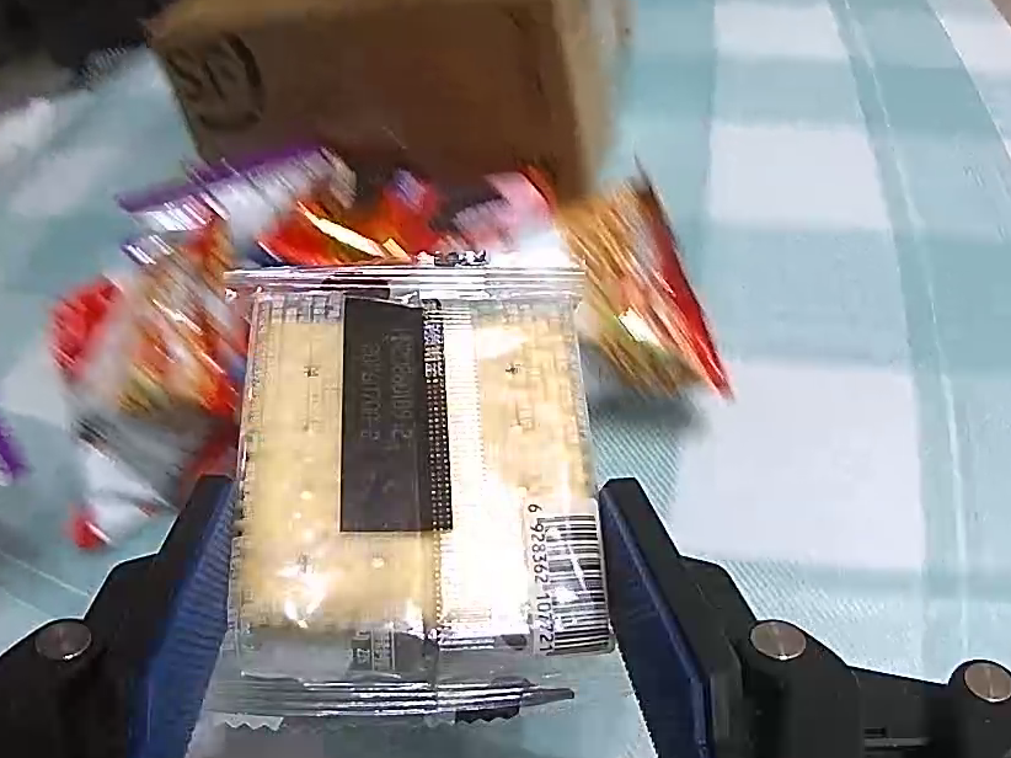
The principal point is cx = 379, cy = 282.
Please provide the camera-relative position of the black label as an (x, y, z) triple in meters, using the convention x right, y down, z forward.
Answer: (-0.001, 0.021, 0.121)
